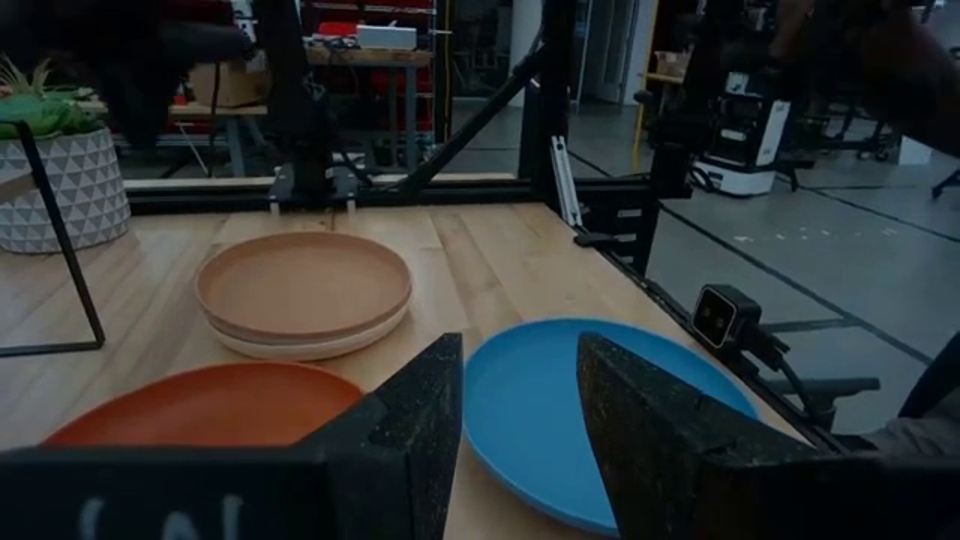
**Sliding the tan plate located at x=294, y=285 straight sideways out of the frame, which way is the shorter trip, right or left?
1: left 2: right**
1

**Would the orange plate located at x=258, y=404 be cut away before the middle if you cropped the photo bit by bit from its right side?
1: yes 2: no**
2

